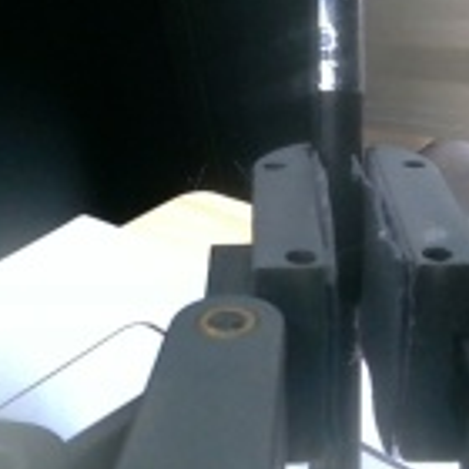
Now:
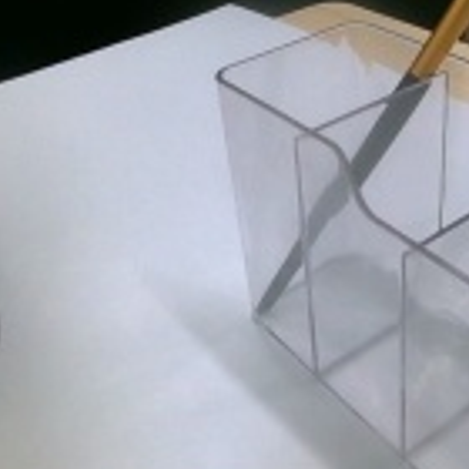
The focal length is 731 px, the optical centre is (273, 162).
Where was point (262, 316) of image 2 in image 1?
out of view
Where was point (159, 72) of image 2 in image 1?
out of view
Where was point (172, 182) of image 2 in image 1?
out of view
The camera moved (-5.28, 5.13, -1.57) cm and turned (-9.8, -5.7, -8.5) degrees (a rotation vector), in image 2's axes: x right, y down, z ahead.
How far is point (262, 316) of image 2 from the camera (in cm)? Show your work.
Match in image 1: out of view, so can't triangulate
Estimated depth ≈ 26.7 cm
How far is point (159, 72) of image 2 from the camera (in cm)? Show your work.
Match in image 1: out of view, so can't triangulate
Estimated depth ≈ 47.2 cm
